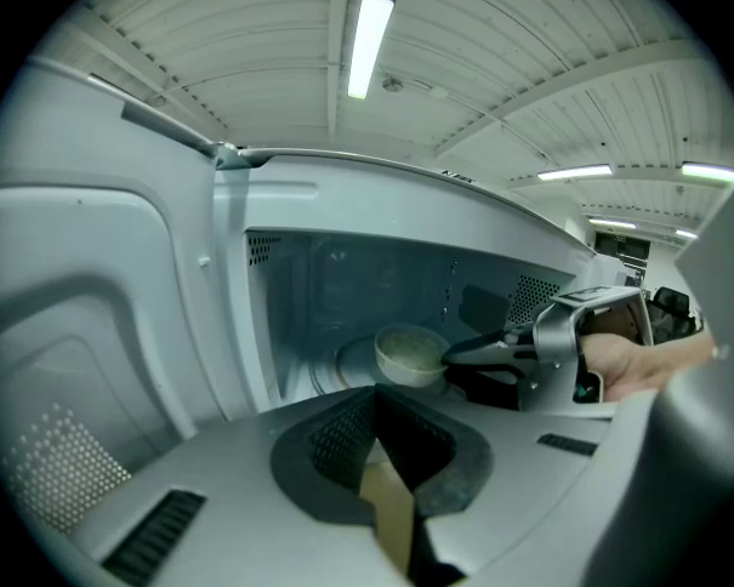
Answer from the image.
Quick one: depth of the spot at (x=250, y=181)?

6.7 cm

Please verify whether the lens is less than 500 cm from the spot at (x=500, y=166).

Yes

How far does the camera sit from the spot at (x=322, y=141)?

257.4 cm

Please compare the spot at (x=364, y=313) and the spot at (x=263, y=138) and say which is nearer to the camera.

The spot at (x=364, y=313)

